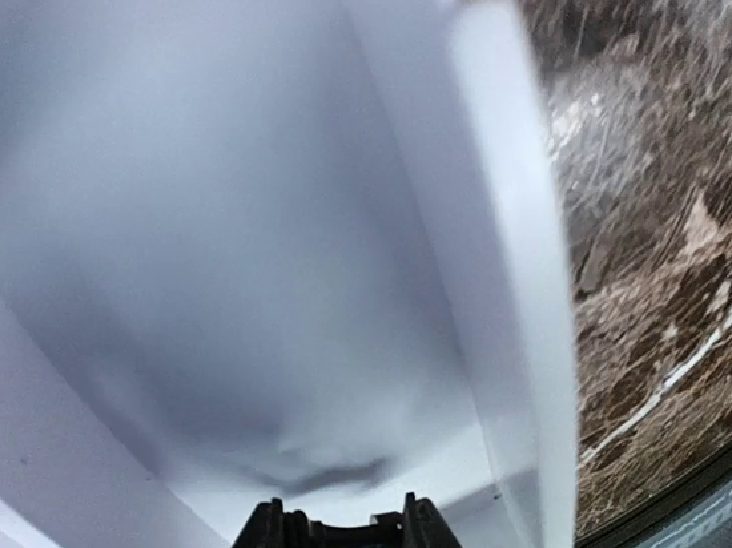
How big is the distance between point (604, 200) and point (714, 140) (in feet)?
0.113

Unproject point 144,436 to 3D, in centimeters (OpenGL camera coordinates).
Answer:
(-4.8, -3.6, -8.7)

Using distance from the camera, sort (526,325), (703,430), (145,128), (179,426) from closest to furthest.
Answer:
(526,325) < (145,128) < (179,426) < (703,430)

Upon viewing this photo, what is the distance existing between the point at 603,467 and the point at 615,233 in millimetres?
90

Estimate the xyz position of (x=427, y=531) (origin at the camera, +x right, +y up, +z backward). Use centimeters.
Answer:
(1.2, -4.6, -7.3)

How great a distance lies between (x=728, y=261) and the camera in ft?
0.318

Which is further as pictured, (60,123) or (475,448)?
(475,448)

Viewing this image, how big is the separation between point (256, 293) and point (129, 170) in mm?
29

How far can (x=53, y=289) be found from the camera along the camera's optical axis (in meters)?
0.068

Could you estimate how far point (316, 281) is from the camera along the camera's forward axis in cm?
7.6

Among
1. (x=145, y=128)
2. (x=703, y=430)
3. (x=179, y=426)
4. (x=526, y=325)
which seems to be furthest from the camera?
(x=703, y=430)

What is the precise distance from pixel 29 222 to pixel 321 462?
0.079 meters

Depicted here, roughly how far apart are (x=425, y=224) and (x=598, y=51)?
0.148 feet

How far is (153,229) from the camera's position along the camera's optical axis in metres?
0.067

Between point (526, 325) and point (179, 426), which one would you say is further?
point (179, 426)

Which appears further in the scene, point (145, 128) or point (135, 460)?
point (135, 460)

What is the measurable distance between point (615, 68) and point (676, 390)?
0.102m

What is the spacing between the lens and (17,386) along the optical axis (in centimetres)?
6.4

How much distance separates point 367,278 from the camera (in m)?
0.078

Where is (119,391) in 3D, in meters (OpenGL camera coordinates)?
(-0.050, -0.024, -0.081)

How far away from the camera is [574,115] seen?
0.073 meters

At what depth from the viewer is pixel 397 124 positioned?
6.3 cm

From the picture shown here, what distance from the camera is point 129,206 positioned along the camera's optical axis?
0.064 metres
